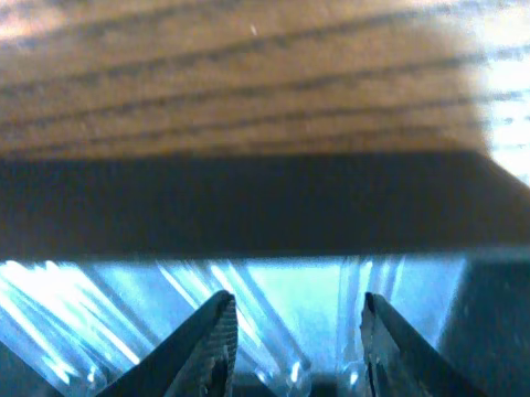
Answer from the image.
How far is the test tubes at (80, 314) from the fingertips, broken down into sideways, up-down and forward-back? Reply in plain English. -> You'd move 8.1 cm left, 2.6 cm down and 2.3 cm forward.
